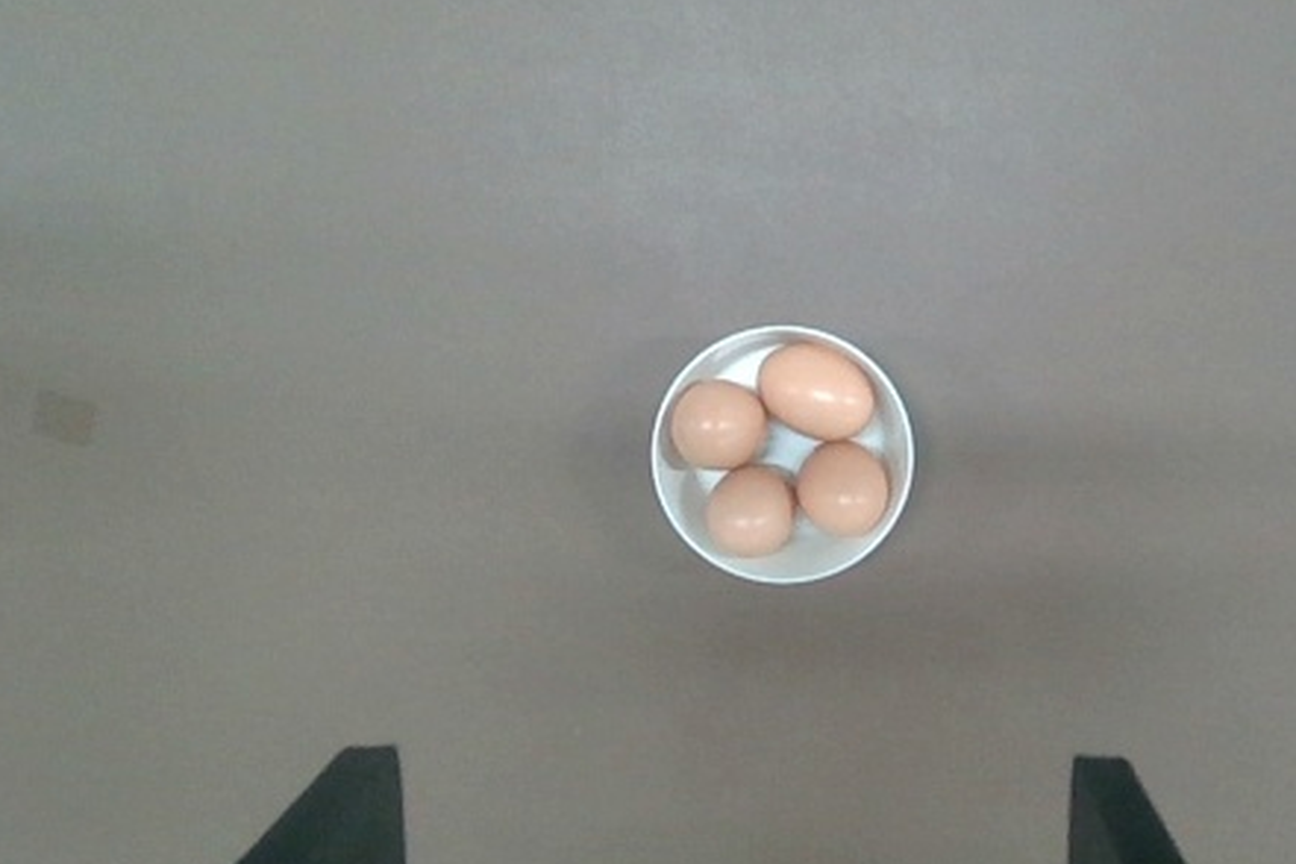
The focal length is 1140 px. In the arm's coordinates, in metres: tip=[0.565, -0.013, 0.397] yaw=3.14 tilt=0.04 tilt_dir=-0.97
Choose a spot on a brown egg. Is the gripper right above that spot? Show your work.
Brown egg: at (818, 392)
Where the gripper would land: (810, 434)
Error right in the picture ≈ 0.004 m
Error up in the picture ≈ 0.020 m
Picture right, in the arm's axes = (cos(yaw), sin(yaw)) = (cos(3.14), sin(3.14)) = (-1.000, 0.002)
Picture up, in the arm's axes = (-sin(yaw), cos(yaw)) = (-0.002, -1.000)
Move = error right × picture right + error up × picture up = 0.004 × (-1.000, 0.002) + 0.020 × (-0.002, -1.000) = (-0.004, -0.020) m
Target = tip + move = (0.565, -0.013) + (-0.004, -0.020) = (0.561, -0.033) m
Distance to move = √((-0.004)² + (-0.020)²) = 0.02040 m
Lined up (within 0.02 m)? 0.02040 ≥ 0.02, so no
